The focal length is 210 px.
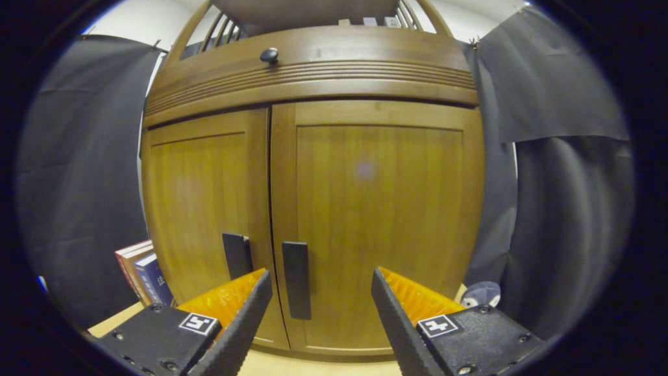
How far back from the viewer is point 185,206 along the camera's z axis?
0.28 m

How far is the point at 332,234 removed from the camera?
0.849 feet

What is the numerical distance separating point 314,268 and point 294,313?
9.3 cm

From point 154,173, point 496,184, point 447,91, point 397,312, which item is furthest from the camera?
point 496,184

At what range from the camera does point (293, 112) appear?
245 mm

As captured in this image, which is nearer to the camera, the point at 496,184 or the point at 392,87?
the point at 392,87

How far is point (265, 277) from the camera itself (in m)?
0.14

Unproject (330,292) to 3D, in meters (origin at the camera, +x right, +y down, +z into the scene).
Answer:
(-0.003, 0.176, 0.272)

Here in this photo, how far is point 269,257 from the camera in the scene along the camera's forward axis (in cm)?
27.2

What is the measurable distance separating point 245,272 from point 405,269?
22.0 cm

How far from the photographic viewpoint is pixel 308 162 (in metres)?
0.25

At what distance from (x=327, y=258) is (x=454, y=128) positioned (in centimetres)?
25.7

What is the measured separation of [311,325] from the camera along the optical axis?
28.9cm

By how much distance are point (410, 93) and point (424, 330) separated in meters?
0.27

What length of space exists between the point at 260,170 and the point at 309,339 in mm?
367

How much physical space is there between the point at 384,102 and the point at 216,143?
240mm

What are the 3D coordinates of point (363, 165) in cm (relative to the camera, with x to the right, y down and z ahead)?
(3.6, -3.0, 24.4)

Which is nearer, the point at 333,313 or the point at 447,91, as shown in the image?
the point at 447,91

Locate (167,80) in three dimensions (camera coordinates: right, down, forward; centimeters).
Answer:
(-31.8, -24.2, 24.8)

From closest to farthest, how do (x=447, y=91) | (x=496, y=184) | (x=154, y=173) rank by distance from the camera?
(x=447, y=91) → (x=154, y=173) → (x=496, y=184)

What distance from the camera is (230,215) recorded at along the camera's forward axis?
0.889ft

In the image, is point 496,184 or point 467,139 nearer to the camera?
point 467,139

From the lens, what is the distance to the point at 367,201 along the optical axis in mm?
249
